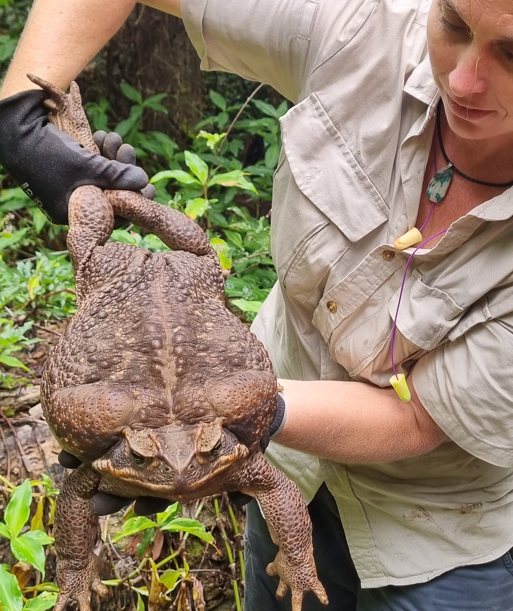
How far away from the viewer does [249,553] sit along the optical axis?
9.24 feet

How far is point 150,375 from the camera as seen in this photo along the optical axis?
5.71 feet

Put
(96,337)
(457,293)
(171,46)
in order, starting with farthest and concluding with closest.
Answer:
(171,46) > (457,293) > (96,337)

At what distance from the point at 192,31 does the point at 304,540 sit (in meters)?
1.58

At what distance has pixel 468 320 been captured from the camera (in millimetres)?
2207

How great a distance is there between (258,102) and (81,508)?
4130 millimetres

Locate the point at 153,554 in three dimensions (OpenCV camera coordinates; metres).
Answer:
(-0.50, 1.21, 3.73)

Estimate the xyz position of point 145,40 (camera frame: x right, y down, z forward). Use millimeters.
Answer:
(-929, -2225, 6378)

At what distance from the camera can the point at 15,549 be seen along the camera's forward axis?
8.49 ft

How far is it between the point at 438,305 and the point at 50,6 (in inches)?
57.8

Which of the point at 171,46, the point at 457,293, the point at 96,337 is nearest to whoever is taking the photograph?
the point at 96,337

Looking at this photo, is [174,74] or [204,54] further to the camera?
[174,74]

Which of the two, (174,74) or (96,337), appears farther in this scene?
(174,74)

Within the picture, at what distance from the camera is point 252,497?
224 cm

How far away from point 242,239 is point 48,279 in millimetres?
1331

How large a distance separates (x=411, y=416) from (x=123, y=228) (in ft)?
4.77

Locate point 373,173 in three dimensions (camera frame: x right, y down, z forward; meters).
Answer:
(0.36, -0.40, 2.30)

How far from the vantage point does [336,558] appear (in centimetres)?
269

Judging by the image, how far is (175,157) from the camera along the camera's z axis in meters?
5.85

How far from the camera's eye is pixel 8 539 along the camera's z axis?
3652 mm

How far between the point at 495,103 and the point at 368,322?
752 mm

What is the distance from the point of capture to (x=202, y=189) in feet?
15.3
